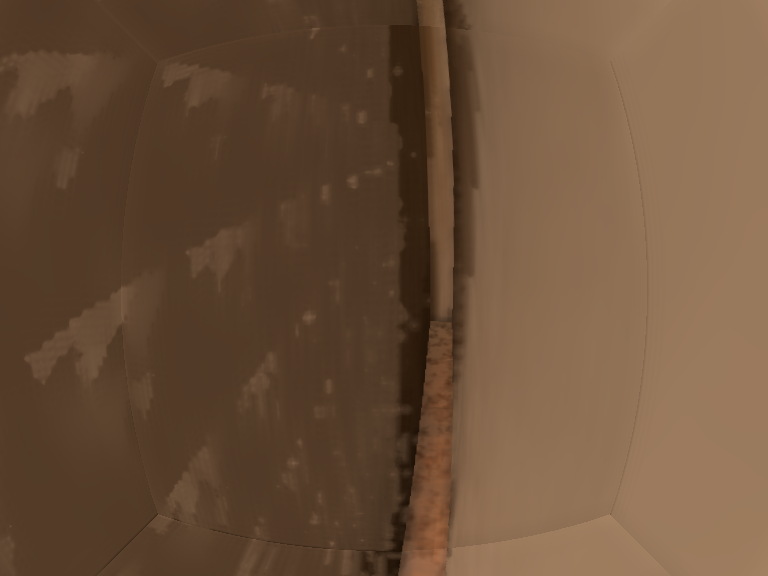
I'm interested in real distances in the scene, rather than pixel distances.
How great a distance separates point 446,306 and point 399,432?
105.4 centimetres

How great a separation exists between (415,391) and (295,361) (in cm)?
66.1

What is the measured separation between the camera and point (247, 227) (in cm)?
9.3

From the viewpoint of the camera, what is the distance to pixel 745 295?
0.03 m

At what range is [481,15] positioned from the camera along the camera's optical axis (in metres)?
0.22

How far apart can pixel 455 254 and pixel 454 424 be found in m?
0.59

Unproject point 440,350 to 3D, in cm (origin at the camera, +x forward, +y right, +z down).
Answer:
(130.8, 22.5, 24.9)

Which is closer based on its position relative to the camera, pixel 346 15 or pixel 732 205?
pixel 732 205

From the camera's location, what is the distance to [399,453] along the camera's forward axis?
472mm

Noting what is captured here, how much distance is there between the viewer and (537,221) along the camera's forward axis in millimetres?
139

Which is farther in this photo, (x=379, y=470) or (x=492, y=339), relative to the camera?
(x=379, y=470)

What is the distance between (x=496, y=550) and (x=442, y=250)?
4.169 ft

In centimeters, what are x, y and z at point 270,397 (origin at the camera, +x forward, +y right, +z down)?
(10.6, -3.9, 3.7)

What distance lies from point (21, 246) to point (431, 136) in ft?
4.31

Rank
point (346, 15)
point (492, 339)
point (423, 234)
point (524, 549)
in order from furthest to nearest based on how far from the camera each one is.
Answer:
1. point (423, 234)
2. point (492, 339)
3. point (346, 15)
4. point (524, 549)

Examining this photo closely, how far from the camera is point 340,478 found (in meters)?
0.18

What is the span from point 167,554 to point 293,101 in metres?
0.15

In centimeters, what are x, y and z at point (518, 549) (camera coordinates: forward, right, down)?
(11.5, 6.4, 12.3)

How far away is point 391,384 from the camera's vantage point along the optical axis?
0.38 m

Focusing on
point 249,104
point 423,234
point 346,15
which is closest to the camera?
point 249,104

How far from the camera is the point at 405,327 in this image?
0.51 meters

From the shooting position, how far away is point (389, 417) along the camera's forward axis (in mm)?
366
